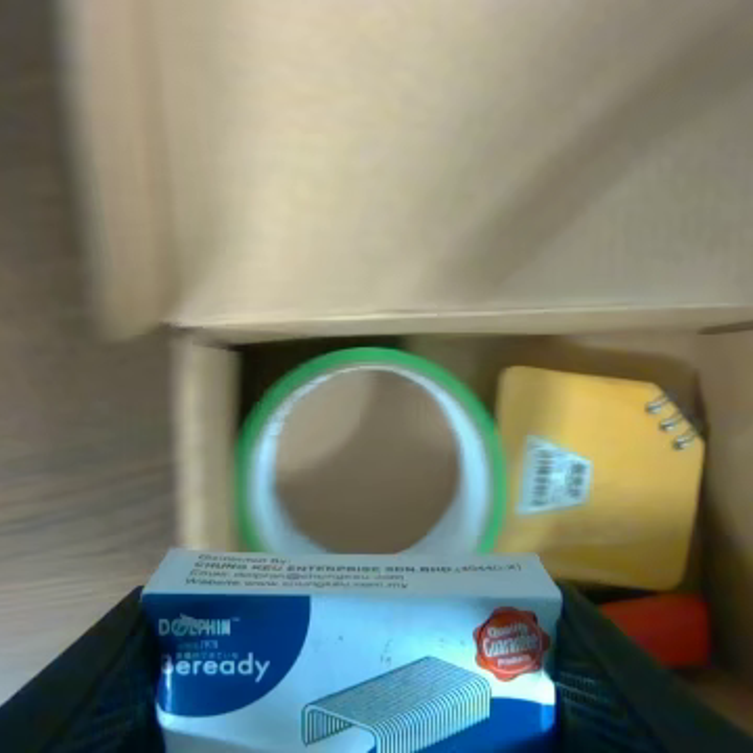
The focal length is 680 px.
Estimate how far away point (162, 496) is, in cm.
27.0
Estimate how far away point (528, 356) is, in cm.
26.7
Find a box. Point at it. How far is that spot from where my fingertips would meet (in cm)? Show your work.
Where the fingertips would meet: at (355, 617), depth ≈ 9.5 cm
Box: at (367, 651), depth ≈ 8.1 cm
Forward = object depth - fingertip depth = 8.1 - 9.5 = -1.4 cm
Right of the fingertips ≈ 0.2 cm
Down from the fingertips ≈ -0.1 cm
Total distance = √(forward² + right² + down²) = √((-1.4)² + 0.2² + (-0.1)²) = 1.4 cm
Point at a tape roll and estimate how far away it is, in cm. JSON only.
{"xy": [465, 532], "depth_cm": 23.3}
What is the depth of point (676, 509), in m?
0.258
